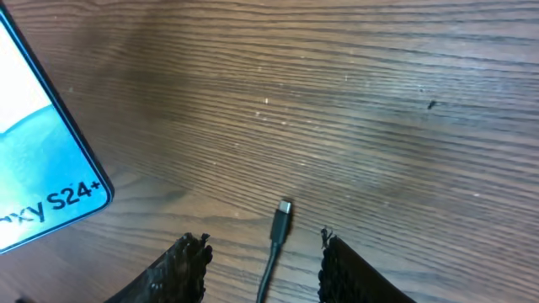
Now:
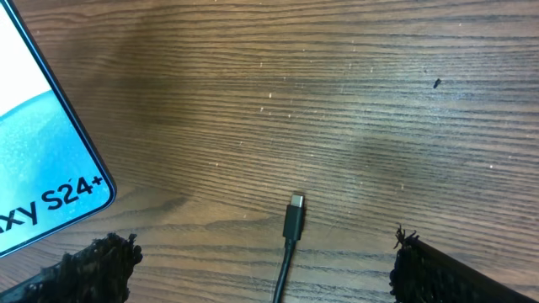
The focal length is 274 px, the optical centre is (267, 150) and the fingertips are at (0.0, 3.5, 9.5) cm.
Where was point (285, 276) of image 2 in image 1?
[271, 273]
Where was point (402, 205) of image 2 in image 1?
[384, 222]
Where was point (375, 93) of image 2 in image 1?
[368, 109]
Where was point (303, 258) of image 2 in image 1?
[288, 259]
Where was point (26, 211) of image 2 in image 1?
[34, 210]
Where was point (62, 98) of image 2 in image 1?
[62, 112]
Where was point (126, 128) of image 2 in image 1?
[134, 119]
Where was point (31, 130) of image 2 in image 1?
[36, 141]
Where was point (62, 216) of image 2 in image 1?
[65, 215]
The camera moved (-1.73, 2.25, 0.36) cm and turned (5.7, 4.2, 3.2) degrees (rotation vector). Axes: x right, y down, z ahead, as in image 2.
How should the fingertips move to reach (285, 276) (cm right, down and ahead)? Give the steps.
Same point in image 1: (271, 273)
Lens distortion: small
With the camera's turn undone = (271, 273) rotated by (-5.7, -4.2, -3.2) degrees = (259, 308)
Parallax in y = 308 - 276 = 32 px
Pixels from centre = 308 - 150 = 158 px
Depth = (focal length × move down - pixels from centre × move ahead) / parallax = (274 × 2.25 - 158 × 0.36) / 32 = (616.5 - 56.88) / 32 = 559.62 / 32 = 17.5 cm
Right of the camera = (x - centre x) × depth / focal length = (285 - 267) × 17.5 / 274 = 1.1 cm
Down from the camera = (y - centre y) × depth / focal length = (276 - 150) × 17.5 / 274 = 8.0 cm
From the fingertips = (right, down, depth) - fingertips = (1.1, 8.0, 17.5) - (0.0, 3.5, 9.5) = (1.1, 4.5, 8.0) cm
Between the fingers? no
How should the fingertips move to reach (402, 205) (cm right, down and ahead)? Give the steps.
Same point in image 1: (384, 222)
Lens distortion: small
With the camera's turn undone = (384, 222) rotated by (-5.7, -4.2, -3.2) degrees = (369, 243)
Parallax in y = 243 - 205 = 38 px
Pixels from centre = 243 - 150 = 93 px
Depth = (focal length × move down - pixels from centre × move ahead) / parallax = (274 × 2.25 - 93 × 0.36) / 38 = (616.5 - 33.48) / 38 = 583.02 / 38 = 15.3 cm
Right of the camera = (x - centre x) × depth / focal length = (402 - 267) × 15.3 / 274 = 7.5 cm
Down from the camera = (y - centre y) × depth / focal length = (205 - 150) × 15.3 / 274 = 3.1 cm
From the fingertips = (right, down, depth) - fingertips = (7.5, 3.1, 15.3) - (0.0, 3.5, 9.5) = (7.5, -0.4, 5.8) cm
Between the fingers? no
